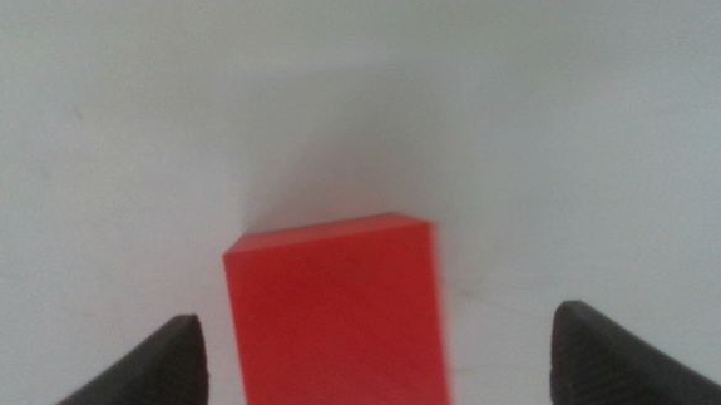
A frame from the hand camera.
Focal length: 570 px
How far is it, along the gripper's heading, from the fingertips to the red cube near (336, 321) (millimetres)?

24 mm.

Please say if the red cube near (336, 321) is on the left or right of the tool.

Left.

